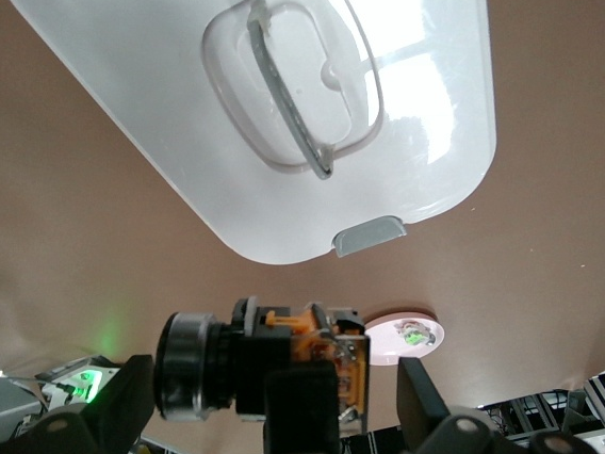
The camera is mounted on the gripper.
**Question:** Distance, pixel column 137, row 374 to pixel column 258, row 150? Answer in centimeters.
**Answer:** 18.9

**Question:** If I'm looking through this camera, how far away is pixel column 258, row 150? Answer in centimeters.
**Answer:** 29.3

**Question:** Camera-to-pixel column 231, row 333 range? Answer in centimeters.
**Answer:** 15.0

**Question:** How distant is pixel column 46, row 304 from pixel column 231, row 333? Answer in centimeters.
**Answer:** 63.1

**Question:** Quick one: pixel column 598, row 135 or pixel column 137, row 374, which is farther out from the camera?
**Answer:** pixel column 598, row 135

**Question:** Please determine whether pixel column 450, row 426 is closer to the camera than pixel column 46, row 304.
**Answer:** Yes

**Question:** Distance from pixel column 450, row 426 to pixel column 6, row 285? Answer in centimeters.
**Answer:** 68.8

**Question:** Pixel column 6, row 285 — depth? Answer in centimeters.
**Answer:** 60.3

